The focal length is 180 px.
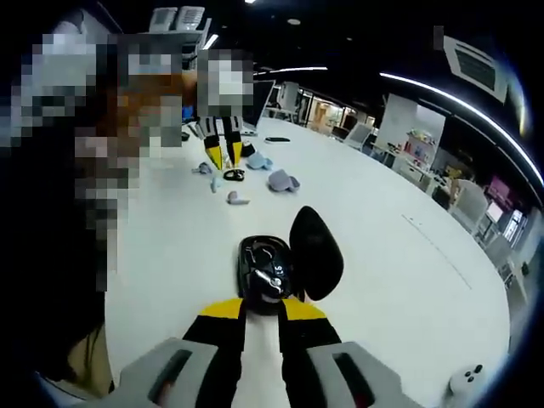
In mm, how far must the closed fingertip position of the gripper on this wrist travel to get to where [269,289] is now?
16

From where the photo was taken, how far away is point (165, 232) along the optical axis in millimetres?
200

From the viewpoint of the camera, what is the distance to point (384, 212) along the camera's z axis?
0.36 m

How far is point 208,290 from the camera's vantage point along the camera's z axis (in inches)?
6.05

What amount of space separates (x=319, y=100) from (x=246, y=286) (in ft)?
19.02

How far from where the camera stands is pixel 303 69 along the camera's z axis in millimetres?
3887

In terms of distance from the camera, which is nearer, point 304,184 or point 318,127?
point 304,184

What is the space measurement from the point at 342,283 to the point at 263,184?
9.11 inches

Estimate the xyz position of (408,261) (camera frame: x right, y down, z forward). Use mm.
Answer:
(247, 80, 229)

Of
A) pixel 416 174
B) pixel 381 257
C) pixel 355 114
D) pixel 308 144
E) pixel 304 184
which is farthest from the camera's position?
pixel 355 114

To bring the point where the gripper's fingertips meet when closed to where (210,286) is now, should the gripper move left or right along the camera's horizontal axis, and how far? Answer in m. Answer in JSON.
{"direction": "left", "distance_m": 0.064}

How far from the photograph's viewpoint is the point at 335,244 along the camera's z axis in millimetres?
131

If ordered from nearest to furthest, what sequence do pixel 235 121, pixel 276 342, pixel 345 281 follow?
pixel 276 342
pixel 345 281
pixel 235 121

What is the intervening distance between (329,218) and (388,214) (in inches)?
7.53

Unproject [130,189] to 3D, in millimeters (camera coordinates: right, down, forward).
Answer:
(-244, -45, 257)

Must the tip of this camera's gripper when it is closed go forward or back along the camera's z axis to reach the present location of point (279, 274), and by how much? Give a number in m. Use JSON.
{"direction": "forward", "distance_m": 0.027}

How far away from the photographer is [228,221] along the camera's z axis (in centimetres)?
24.0

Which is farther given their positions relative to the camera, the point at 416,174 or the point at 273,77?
the point at 273,77

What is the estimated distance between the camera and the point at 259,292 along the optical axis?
0.14 meters

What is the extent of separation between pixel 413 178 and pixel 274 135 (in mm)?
2475

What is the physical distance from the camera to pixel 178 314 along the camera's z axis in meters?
0.13

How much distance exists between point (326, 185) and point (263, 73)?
606.2cm

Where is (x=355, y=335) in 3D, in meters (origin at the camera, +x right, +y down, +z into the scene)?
(0.089, 0.118, 0.131)

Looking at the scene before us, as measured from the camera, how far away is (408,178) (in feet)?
6.67

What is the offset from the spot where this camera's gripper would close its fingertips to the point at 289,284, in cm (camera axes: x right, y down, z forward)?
(1.0, 0.5, 2.0)

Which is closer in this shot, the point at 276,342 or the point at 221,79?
the point at 276,342

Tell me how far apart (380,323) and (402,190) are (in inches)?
24.70
